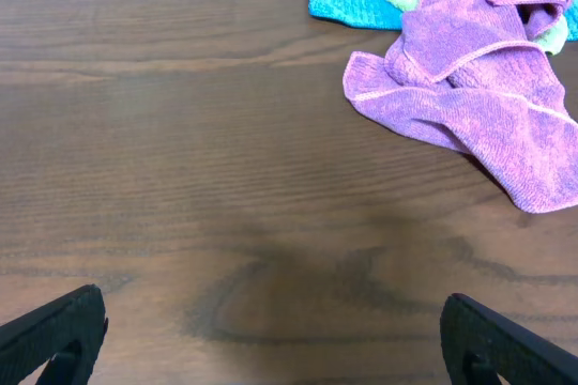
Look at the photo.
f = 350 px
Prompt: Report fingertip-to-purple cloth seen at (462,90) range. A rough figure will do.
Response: 23 centimetres

